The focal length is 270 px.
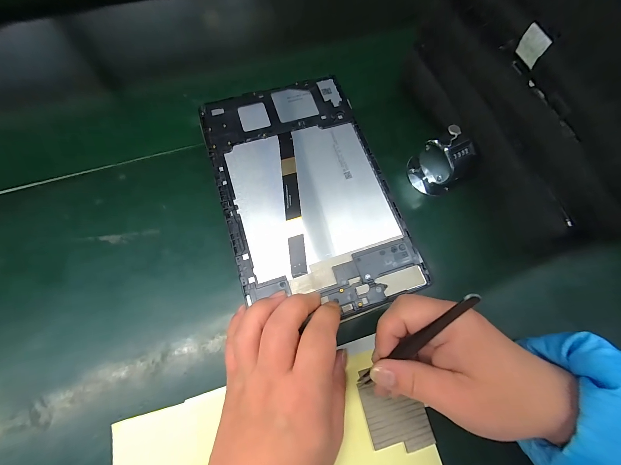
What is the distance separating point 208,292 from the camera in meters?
0.240

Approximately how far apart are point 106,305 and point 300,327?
0.173 m

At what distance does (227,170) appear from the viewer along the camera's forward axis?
250 millimetres

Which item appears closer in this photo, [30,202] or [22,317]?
[22,317]

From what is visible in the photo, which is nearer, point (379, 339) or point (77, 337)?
point (379, 339)

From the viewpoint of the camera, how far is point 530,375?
0.163 meters

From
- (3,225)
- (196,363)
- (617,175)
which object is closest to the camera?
(617,175)

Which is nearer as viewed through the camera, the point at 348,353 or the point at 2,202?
the point at 348,353

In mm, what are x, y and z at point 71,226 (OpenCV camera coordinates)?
(-229, -6, 255)

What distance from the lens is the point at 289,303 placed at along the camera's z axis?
0.615 feet

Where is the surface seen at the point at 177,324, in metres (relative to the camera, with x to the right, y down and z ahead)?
(-0.113, 0.079, 0.227)

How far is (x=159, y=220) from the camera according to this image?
0.259 meters

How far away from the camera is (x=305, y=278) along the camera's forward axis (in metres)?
0.220

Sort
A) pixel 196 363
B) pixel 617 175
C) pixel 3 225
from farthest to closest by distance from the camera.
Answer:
pixel 3 225 → pixel 196 363 → pixel 617 175

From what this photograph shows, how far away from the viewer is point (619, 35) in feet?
0.465

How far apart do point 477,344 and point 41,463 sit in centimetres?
31.6

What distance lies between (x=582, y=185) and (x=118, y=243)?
0.373 metres

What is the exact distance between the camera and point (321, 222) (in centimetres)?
24.1

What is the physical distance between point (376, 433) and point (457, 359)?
0.094m

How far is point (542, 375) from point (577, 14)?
218 mm

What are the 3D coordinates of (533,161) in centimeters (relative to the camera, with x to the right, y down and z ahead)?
(17.1, -5.4, 20.4)

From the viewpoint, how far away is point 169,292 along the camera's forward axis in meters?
0.234

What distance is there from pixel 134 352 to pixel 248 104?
0.825ft
